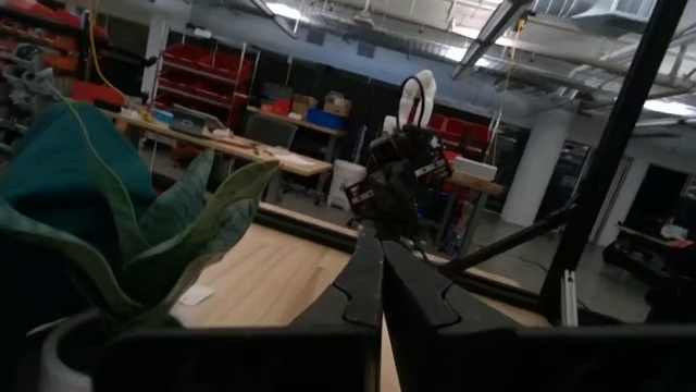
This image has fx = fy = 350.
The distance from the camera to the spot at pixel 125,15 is 4.74 meters.
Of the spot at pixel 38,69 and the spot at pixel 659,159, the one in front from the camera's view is the spot at pixel 38,69.
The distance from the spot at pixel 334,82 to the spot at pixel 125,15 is 3.00 meters.
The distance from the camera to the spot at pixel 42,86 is 2.40 meters.
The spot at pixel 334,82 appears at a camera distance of 4.66 meters.
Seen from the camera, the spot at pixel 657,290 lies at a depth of 0.74 meters.
